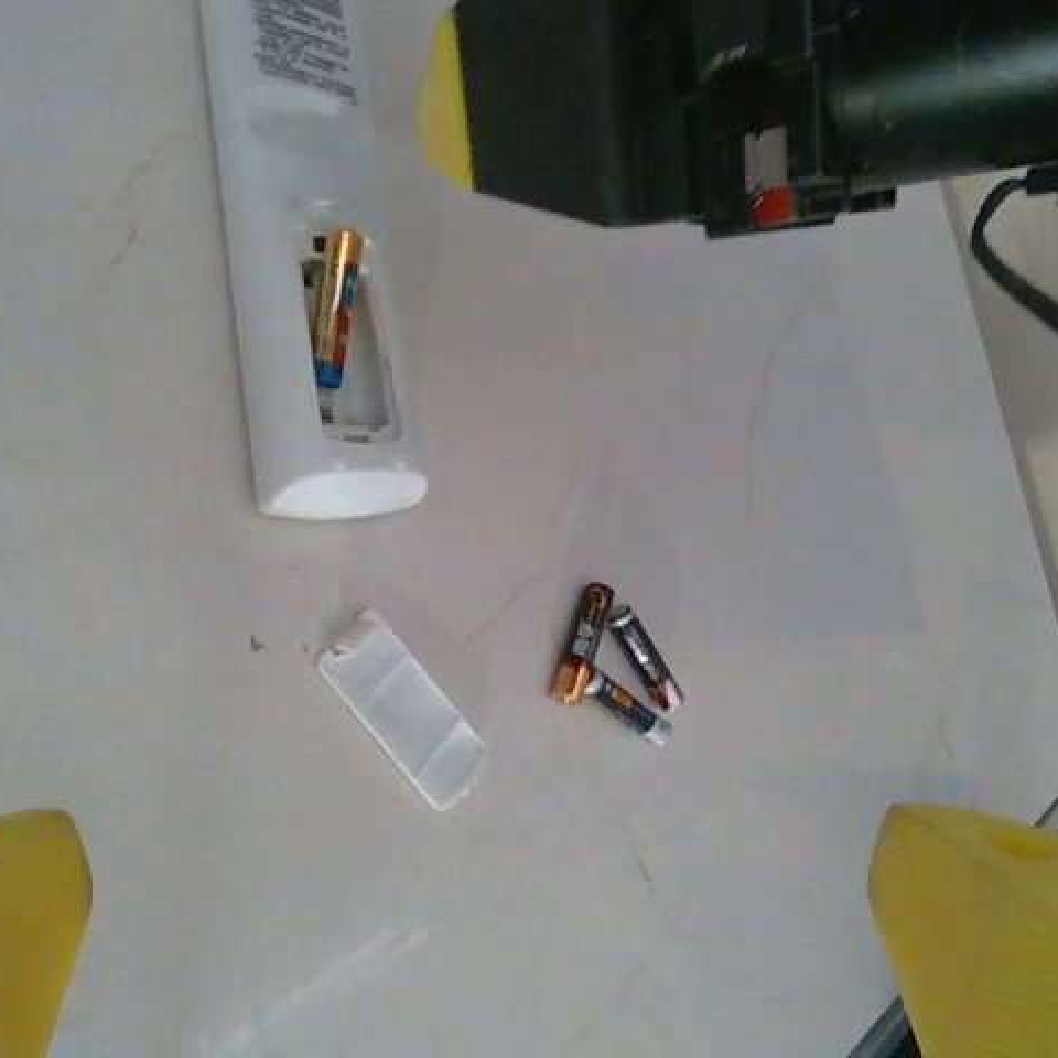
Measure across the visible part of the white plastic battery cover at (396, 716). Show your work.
Real span ≈ 2.4 cm
Opposite edges: (374, 735), (436, 685)
Span in pixels = sqrt((436 - 374)^2 + (735 - 685)^2) = 80 px
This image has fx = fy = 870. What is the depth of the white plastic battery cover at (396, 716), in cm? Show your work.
Distance = focal length * real span / span in pixels = 870 * 2.4 / 80 = 26.1 cm
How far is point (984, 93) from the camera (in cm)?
14.2
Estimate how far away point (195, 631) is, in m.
0.22
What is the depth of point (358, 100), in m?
0.26
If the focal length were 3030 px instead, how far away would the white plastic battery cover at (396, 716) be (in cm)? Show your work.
Distance = focal length * real span / span in pixels = 3030 * 2.4 / 80 = 90.9 cm
